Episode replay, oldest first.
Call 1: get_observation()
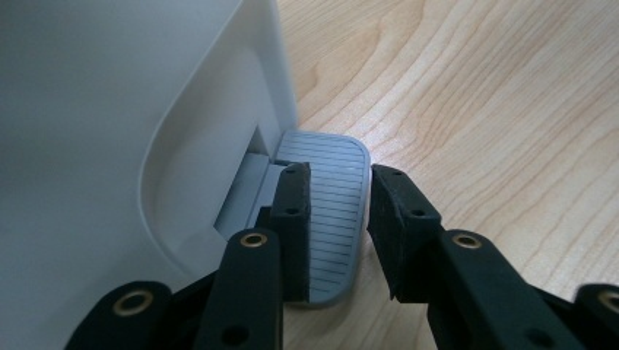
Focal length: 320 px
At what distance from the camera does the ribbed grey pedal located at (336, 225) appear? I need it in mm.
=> 101
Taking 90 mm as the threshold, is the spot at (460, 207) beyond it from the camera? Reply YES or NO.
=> YES.
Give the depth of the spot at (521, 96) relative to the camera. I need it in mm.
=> 143
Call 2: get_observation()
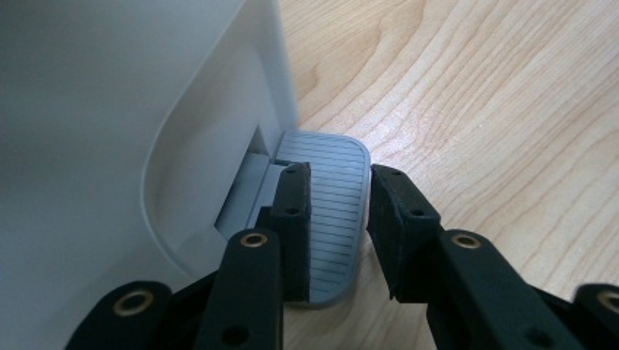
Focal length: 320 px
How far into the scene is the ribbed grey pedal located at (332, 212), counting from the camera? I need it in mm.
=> 103
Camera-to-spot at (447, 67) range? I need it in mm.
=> 162
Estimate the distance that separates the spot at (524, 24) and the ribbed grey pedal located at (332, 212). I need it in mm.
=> 162
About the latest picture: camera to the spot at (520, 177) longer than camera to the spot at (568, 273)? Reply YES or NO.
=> YES.
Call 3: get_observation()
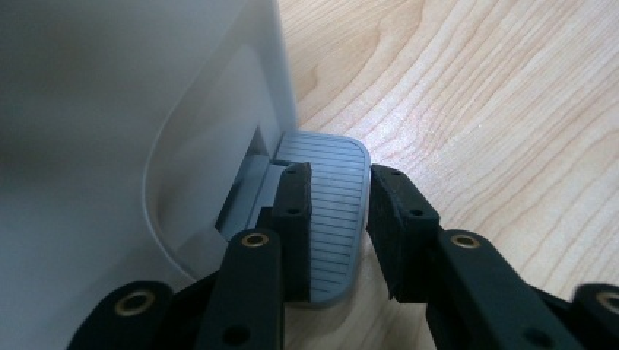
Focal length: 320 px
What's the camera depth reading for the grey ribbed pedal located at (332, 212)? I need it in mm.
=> 100
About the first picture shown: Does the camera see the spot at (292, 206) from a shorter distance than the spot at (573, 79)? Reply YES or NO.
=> YES.
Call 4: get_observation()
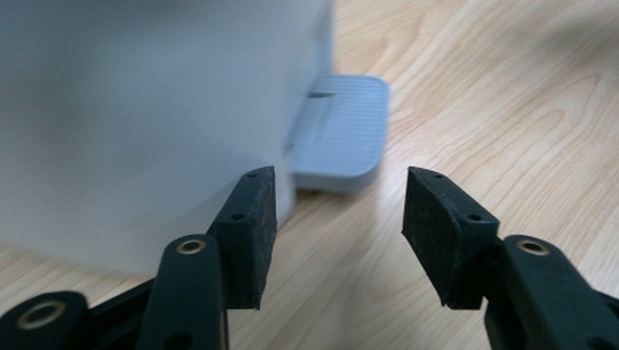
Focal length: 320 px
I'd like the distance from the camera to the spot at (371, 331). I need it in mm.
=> 114
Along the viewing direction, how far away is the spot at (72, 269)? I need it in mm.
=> 140
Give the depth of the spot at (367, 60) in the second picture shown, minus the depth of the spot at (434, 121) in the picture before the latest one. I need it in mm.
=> 31
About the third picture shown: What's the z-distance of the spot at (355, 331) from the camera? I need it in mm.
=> 101
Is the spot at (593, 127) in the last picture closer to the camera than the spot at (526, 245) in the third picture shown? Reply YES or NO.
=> NO.
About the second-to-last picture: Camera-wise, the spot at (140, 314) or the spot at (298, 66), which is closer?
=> spot at (140, 314)
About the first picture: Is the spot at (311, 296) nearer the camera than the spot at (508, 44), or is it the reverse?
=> spot at (311, 296)
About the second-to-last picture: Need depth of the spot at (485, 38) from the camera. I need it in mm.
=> 172
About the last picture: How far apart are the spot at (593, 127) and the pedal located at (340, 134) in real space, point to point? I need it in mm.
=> 142
